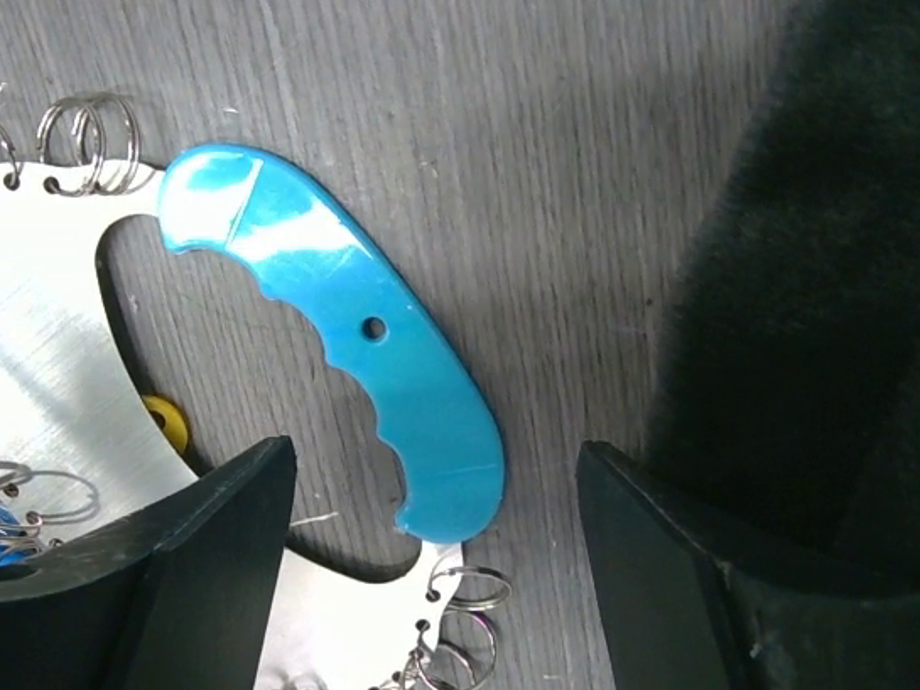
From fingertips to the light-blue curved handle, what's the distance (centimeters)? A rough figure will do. 3 centimetres.
